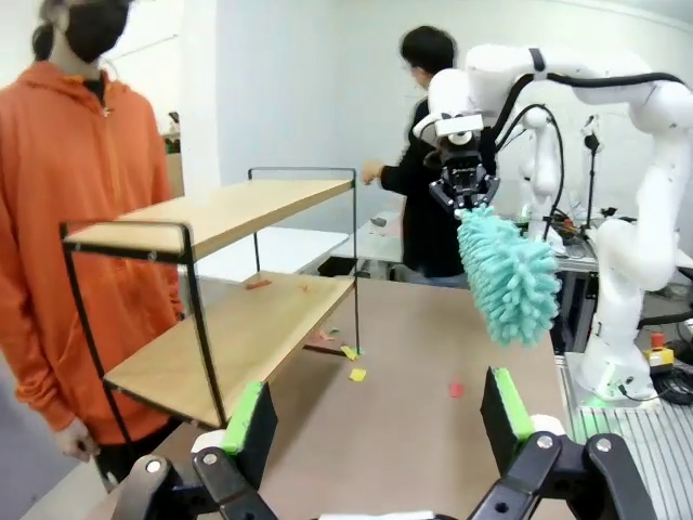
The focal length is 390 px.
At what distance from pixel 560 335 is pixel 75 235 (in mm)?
2317

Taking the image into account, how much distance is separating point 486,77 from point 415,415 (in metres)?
0.575

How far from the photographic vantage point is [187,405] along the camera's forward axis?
0.379 meters

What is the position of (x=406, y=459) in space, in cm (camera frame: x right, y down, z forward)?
(7.3, 25.3, 50.7)

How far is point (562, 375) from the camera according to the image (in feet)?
2.802

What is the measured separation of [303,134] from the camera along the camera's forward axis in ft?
9.278

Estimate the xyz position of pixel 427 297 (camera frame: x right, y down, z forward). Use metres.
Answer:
(0.189, 0.047, 1.007)

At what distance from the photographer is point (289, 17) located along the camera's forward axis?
2354mm

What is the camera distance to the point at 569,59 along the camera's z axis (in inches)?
21.51

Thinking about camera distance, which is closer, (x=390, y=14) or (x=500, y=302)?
(x=500, y=302)

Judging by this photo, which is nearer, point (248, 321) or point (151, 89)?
point (248, 321)

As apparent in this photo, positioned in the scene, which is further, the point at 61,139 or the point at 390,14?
the point at 390,14

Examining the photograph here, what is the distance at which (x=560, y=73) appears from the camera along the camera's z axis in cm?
56.1

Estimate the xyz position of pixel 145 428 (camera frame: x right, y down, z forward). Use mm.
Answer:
(-417, 297, 665)

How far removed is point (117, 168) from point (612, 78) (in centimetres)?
91.4

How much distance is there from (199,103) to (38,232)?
1640mm

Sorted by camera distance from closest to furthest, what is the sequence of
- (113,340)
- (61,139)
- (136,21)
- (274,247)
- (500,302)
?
(500,302) < (61,139) < (113,340) < (274,247) < (136,21)

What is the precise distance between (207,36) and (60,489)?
2327 mm

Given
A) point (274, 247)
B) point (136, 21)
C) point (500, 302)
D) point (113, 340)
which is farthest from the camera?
point (136, 21)

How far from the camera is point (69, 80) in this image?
473 millimetres

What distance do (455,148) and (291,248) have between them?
0.893m

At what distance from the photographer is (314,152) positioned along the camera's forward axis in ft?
9.984

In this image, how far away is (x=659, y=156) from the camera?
1.950ft
